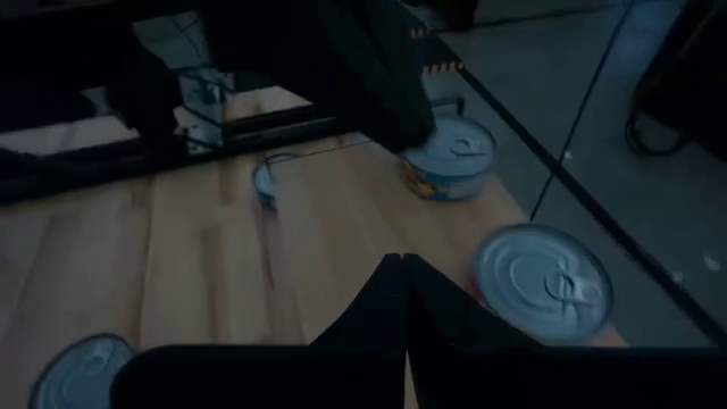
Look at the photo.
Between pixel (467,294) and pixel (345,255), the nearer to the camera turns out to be pixel (467,294).
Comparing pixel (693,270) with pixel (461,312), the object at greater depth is pixel (693,270).
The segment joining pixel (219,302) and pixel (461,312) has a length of sixteen inches.
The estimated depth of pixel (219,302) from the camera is sixteen inches.
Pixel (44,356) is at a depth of fifteen inches.
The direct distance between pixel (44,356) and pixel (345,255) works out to fourteen inches.
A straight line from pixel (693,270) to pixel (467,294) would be seventy-two inches long.
